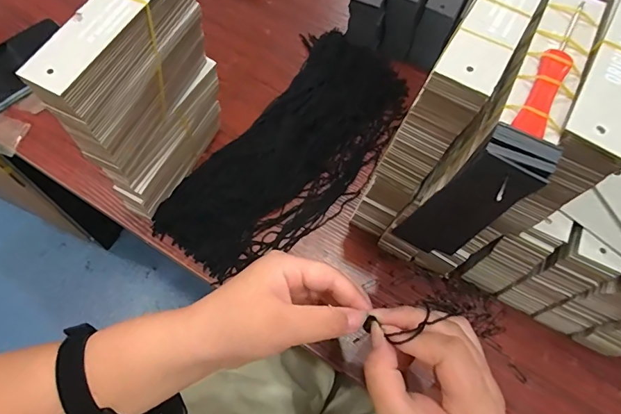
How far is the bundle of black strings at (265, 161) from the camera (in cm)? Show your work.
Edges: (379, 56), (203, 267)
Physical size ≈ 28.2 cm
Size in the image = sqrt((379 - 203)^2 + (267 - 56)^2) = 275 px
Focal length ≈ 440 px
Depth = focal length * physical size / size in the image = 440 * 28.2 / 275 = 45.1 cm
